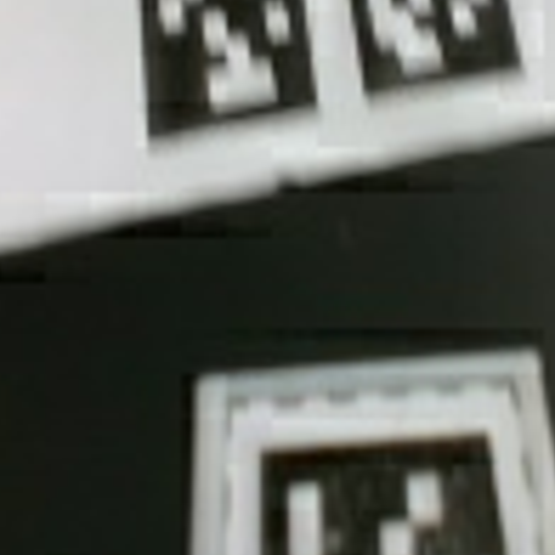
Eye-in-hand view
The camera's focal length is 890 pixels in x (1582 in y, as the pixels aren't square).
Depth comparison between the point at (150,552) and the point at (427,167): which is farther? Reply in plain English.
The point at (427,167).
Give the 3D distance separating the point at (240,223) and the point at (529,348). Reply in plain English.
My estimate is 7.8 centimetres.
How far would I have to move to get from the point at (365,167) to the point at (427,167) in a straight line? Reply in plain English.
The distance is about 1.7 centimetres.
What depth does the camera see the point at (523,240) at? Reply in plain English.
The point at (523,240) sits about 23.8 centimetres away.
